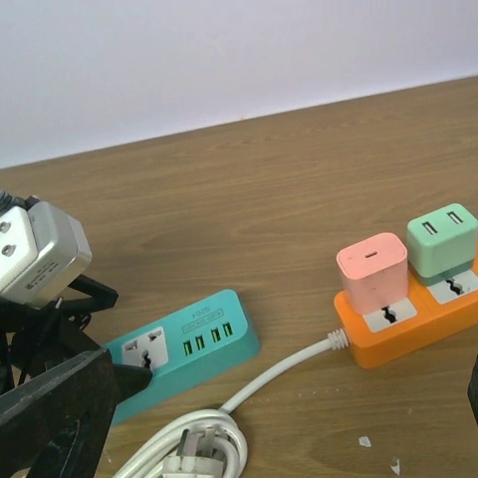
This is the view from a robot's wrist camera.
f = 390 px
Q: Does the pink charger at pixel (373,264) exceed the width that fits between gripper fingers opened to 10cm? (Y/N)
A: N.
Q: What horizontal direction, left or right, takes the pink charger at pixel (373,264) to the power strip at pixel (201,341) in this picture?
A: left
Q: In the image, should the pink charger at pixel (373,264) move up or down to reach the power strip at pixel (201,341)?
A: down
